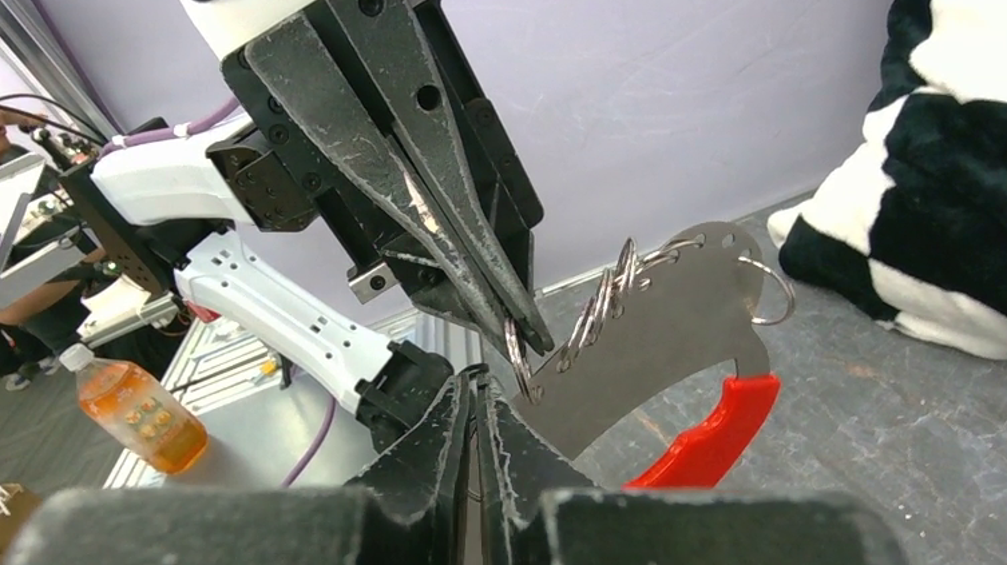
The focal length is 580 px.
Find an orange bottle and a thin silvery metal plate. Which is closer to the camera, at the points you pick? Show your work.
Orange bottle: at (125, 398), depth ≈ 69.5 cm
Thin silvery metal plate: at (680, 331), depth ≈ 16.0 cm
Compare the depths: 16.0 < 69.5
Closer to the camera: thin silvery metal plate
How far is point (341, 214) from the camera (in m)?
0.215
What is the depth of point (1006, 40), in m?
0.380
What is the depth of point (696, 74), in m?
0.671
